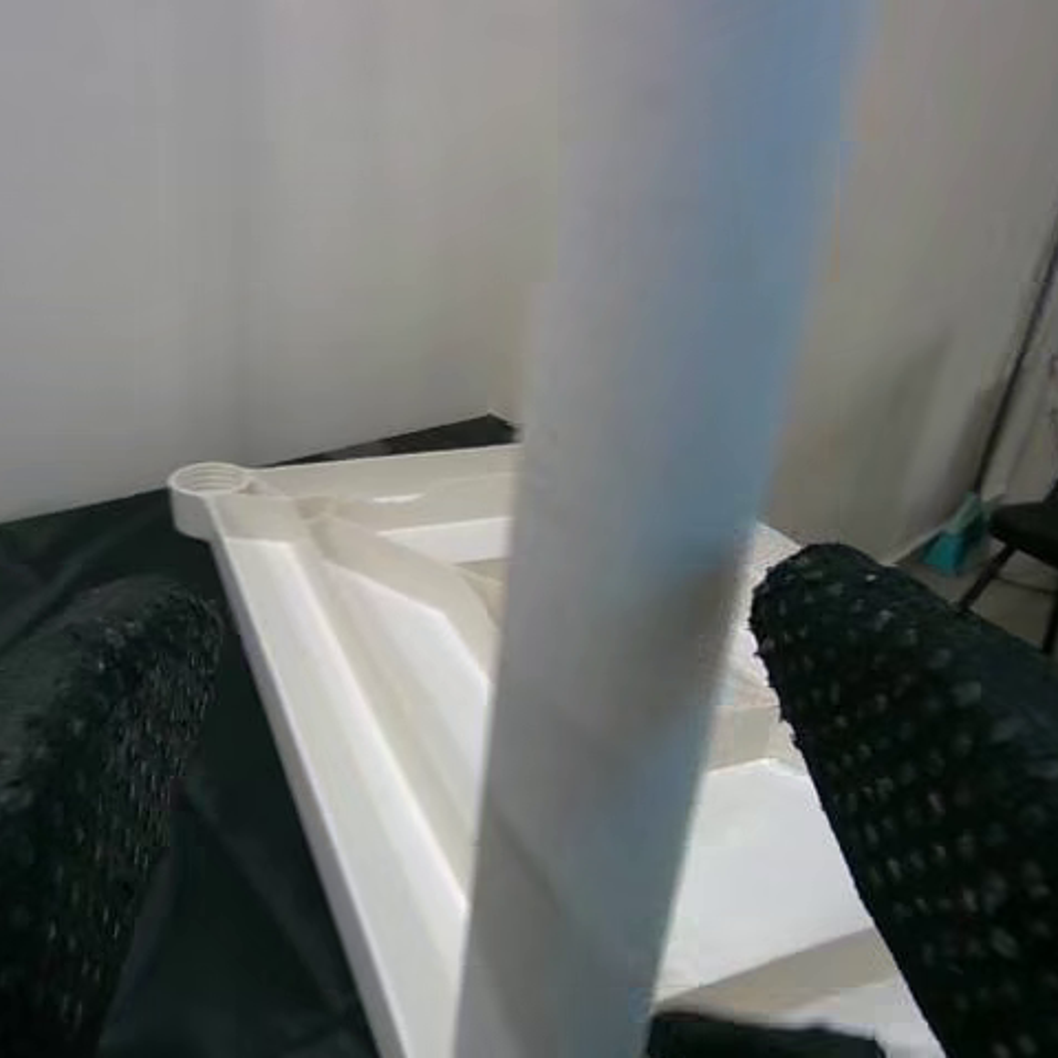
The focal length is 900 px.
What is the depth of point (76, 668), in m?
0.07
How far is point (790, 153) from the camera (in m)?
0.09
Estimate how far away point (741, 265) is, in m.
0.09
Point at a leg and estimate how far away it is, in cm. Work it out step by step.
Pixel: (638, 508)
Opposite edges: (515, 513), (750, 538)
Size in pixels = sqrt((750 - 515)**2 + (538 - 513)**2) = 236 px
Real size ~ 2.7 cm
Depth = focal length * real size / size in pixels = 900 * 2.7 / 236 = 10.3 cm
